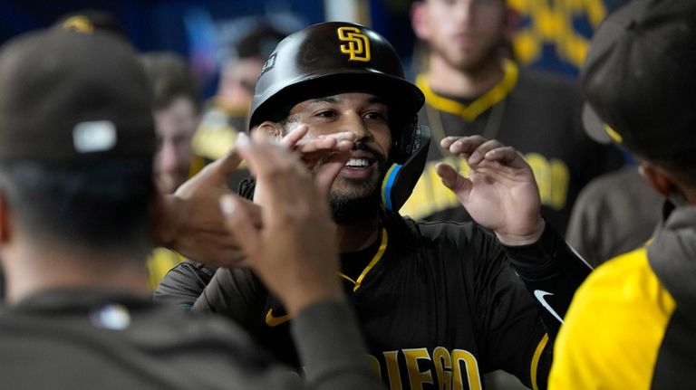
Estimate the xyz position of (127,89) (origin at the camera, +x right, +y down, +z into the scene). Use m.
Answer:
(-0.33, -0.16, 3.51)

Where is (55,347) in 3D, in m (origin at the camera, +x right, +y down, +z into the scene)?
(-0.40, 0.21, 3.20)

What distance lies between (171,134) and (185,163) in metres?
0.18

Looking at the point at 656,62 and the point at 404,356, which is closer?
the point at 656,62

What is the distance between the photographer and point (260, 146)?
3.68 meters

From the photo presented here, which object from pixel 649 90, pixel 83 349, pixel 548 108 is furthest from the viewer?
pixel 548 108

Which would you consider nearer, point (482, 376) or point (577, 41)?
point (482, 376)

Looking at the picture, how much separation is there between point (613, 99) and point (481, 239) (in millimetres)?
2126

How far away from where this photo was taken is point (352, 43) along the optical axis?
6453mm

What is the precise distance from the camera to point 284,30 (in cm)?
1608

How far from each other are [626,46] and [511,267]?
1.92 metres

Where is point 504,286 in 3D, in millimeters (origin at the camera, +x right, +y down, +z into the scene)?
(413, 242, 6250)

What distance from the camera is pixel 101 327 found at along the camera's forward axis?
328 cm

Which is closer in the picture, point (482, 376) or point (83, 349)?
point (83, 349)

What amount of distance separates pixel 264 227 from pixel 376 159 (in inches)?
106

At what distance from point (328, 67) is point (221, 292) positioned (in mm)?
1102

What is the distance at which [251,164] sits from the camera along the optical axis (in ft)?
12.0

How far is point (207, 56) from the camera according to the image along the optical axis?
1769 centimetres

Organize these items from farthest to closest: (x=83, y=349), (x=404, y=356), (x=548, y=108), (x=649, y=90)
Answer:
(x=548, y=108), (x=404, y=356), (x=649, y=90), (x=83, y=349)

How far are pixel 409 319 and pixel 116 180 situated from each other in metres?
2.69

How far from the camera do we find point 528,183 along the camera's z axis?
233 inches

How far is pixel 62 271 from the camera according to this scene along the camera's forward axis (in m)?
3.41

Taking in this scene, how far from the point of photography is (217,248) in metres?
4.61
